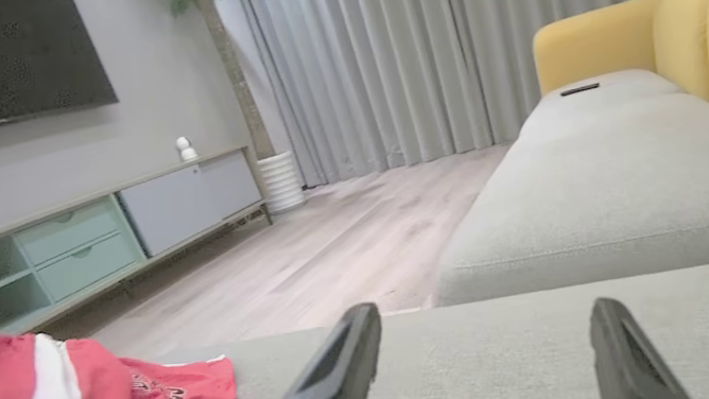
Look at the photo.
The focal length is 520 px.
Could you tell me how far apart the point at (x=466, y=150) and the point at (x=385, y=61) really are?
85.1 centimeters

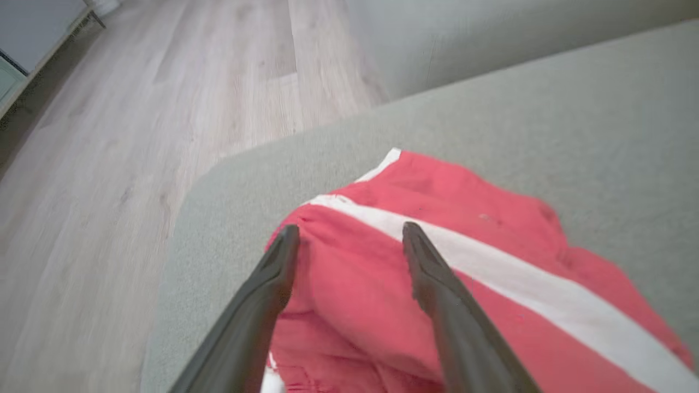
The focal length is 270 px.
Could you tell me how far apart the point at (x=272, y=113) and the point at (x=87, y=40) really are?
214.8 centimeters

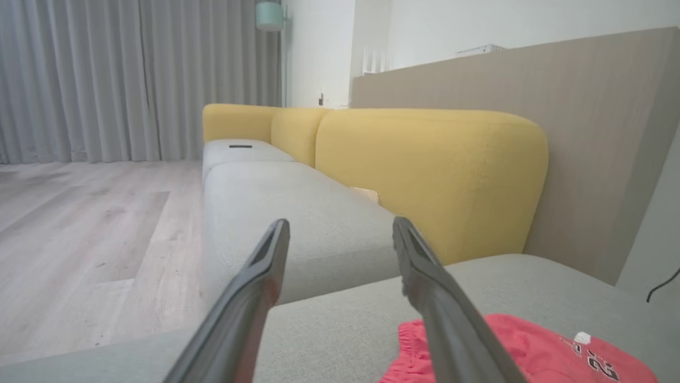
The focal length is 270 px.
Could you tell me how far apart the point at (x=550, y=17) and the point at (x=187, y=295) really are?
165.0 centimeters

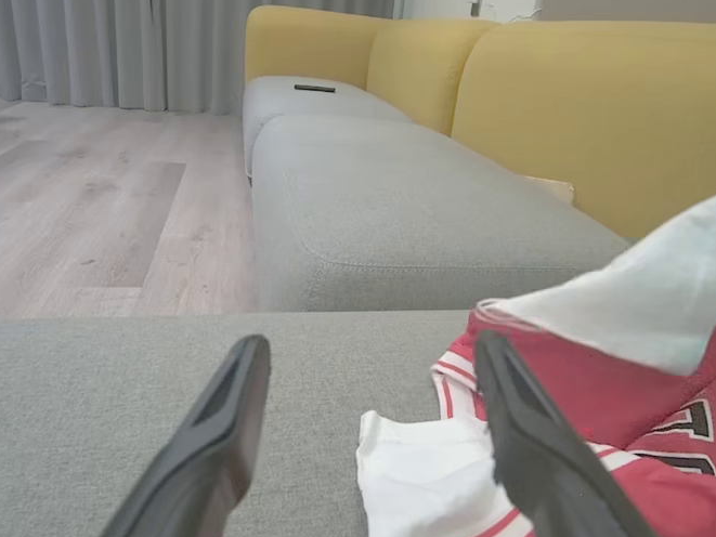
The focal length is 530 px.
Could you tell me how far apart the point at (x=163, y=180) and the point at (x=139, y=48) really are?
174.7 centimeters

